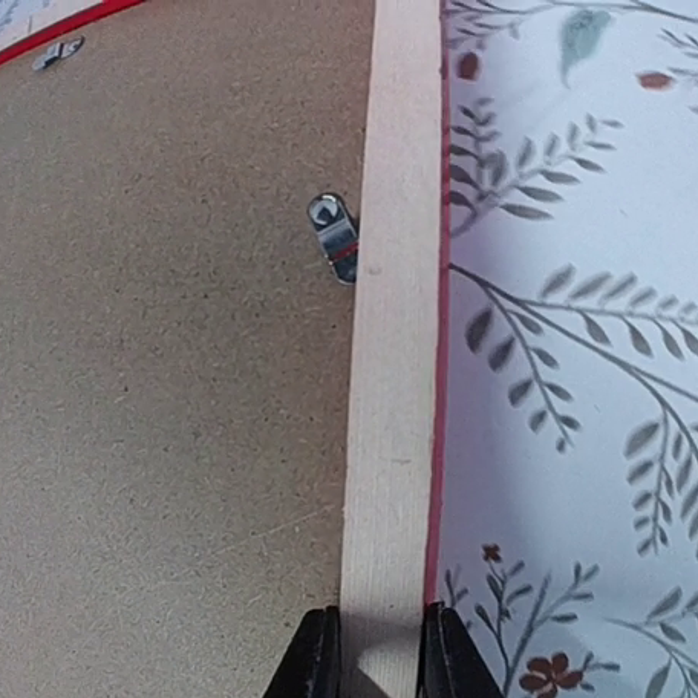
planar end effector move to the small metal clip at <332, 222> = 1.0 centimetres left; 6.9 centimetres up
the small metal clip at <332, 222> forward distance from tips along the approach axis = 4.3 centimetres
